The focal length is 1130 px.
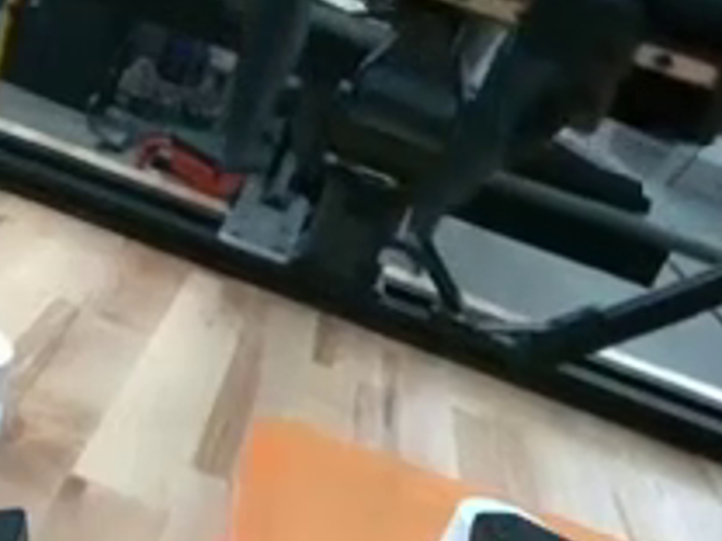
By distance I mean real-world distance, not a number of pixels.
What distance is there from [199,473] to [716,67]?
273mm

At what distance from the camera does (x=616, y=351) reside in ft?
2.791

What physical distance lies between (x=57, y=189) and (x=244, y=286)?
0.481ft

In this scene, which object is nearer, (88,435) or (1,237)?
(88,435)

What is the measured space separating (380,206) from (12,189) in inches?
9.89

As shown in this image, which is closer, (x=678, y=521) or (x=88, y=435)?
(x=88, y=435)

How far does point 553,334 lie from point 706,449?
12.8 cm

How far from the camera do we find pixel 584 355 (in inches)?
32.25

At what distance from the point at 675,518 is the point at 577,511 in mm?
84

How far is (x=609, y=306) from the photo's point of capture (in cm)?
82.3

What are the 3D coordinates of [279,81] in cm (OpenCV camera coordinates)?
(-2.5, -5.4, 32.9)

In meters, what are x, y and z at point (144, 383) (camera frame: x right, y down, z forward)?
(-0.109, 0.056, 0.555)

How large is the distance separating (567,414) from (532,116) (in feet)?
1.576

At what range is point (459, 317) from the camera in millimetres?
800

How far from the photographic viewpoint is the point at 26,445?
0.455m

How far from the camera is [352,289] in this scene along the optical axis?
780mm

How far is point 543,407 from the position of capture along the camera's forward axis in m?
0.763

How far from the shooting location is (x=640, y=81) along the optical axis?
0.339 m

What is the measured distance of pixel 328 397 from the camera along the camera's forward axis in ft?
2.091

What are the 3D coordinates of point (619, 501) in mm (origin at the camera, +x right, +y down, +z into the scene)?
(144, 133, 670)
